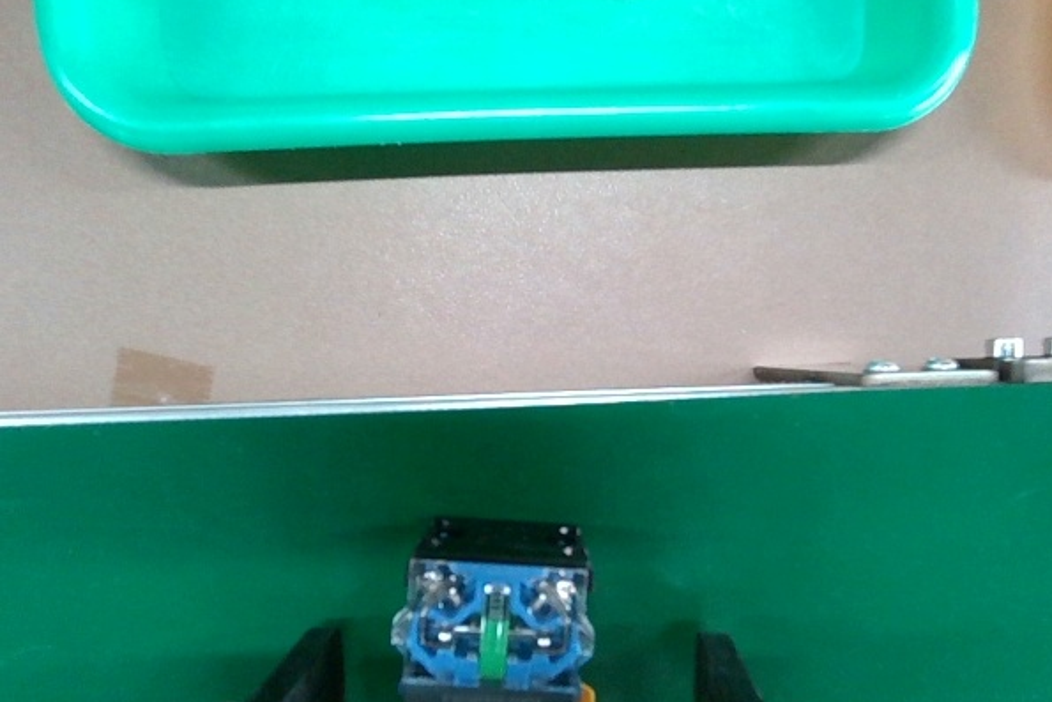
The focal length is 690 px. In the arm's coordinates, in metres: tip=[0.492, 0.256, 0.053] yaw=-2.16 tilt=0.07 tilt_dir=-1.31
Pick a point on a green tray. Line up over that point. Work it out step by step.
Green tray: at (170, 64)
Spot straight below the gripper: (525, 657)
Error right in the image ≈ -0.103 m
Error up in the image ≈ 0.159 m
Image right, in the arm's axes = (cos(yaw), sin(yaw)) = (cos(-2.16), sin(-2.16)) = (-0.556, -0.831)
Image up, in the arm's axes = (-sin(yaw), cos(yaw)) = (0.831, -0.556)
Move = error right × image right + error up × image up = -0.103 × (-0.556, -0.831) + 0.159 × (0.831, -0.556) = (0.189, -0.003) m
Target = tip + move = (0.492, 0.256) + (0.189, -0.003) = (0.681, 0.253) m
Length of the move = √(0.189² + (-0.003)²) = 0.189 m
Already lined up (within 0.02 m)? 0.189 ≥ 0.02, so no
